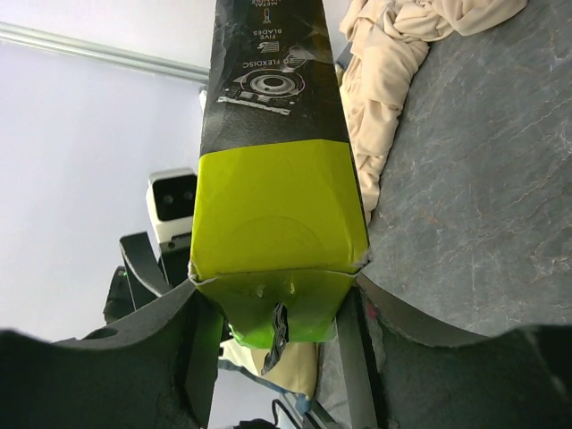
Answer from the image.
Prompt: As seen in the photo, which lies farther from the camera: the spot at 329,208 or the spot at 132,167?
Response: The spot at 132,167

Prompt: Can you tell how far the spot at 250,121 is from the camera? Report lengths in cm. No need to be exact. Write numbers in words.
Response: Eleven centimetres

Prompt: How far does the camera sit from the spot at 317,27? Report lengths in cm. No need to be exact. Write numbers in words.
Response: Fourteen centimetres

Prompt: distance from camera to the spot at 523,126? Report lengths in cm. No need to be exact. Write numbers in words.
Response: Twenty-eight centimetres

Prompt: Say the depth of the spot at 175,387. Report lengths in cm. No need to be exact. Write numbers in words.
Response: Seven centimetres

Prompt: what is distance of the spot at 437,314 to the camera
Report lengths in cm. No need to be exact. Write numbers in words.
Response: Thirty-five centimetres

